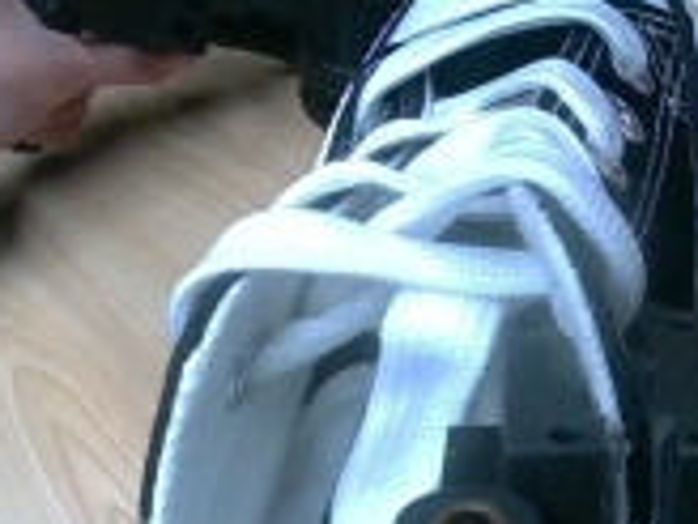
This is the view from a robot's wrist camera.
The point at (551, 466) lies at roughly 3 inches from the camera.
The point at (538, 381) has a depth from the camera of 4 inches.
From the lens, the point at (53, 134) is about 18 inches away.
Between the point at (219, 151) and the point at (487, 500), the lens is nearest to the point at (487, 500).
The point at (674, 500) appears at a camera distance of 3 inches.
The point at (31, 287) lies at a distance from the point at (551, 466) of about 15 inches.
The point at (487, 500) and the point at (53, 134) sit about 16 inches from each other.
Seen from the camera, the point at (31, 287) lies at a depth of 17 inches.
